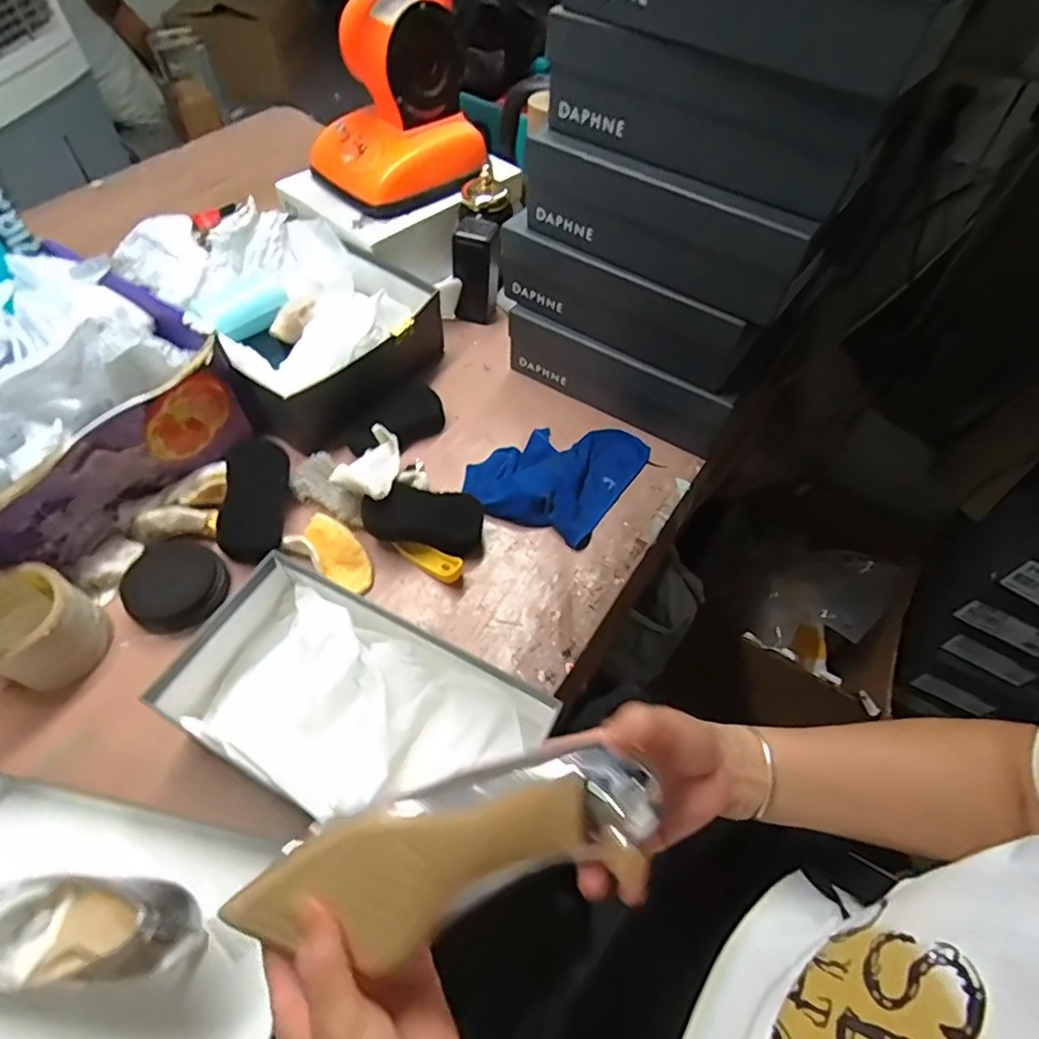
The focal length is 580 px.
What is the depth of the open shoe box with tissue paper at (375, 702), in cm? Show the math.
Edge pixels: (237, 591), (530, 748)
True size ≈ 28.6 cm
Size in the image = √((530 − 237)² + (748 − 591)²) = 332 px
Distance = focal length × true size / size in the image = 580 × 28.6 / 332 = 50.0 cm
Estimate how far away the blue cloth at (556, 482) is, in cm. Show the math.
Edge pixels: (466, 468), (644, 468)
True size ≈ 21.2 cm
Size in the image = 644 − 466 = 178 px
Distance = focal length × true size / size in the image = 580 × 21.2 / 178 = 69.1 cm
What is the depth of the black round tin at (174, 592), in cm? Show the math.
Edge pixels: (118, 586), (231, 586)
True size ≈ 11.4 cm
Size in the image = 231 − 118 = 113 px
Distance = focal length × true size / size in the image = 580 × 11.4 / 113 = 58.5 cm
